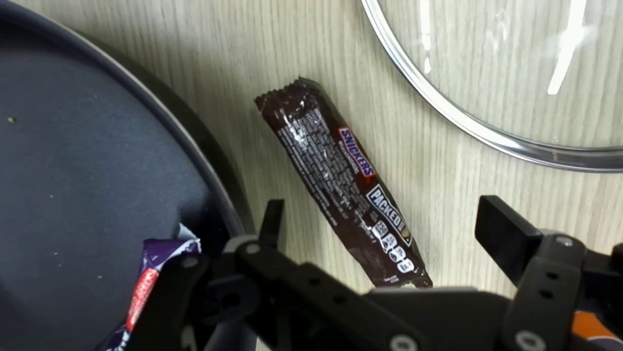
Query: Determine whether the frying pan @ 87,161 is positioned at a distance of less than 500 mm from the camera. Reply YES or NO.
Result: YES
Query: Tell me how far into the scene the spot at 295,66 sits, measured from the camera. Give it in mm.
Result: The spot at 295,66 is at a depth of 191 mm.
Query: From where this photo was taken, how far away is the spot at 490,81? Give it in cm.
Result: The spot at 490,81 is at a depth of 18.7 cm.
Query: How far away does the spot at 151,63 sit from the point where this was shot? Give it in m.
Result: The spot at 151,63 sits 0.196 m from the camera.
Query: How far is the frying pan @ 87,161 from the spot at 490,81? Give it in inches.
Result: Measured point to point, the frying pan @ 87,161 and the spot at 490,81 are 9.1 in apart.
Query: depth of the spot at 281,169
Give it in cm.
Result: The range from the camera to the spot at 281,169 is 20.8 cm.
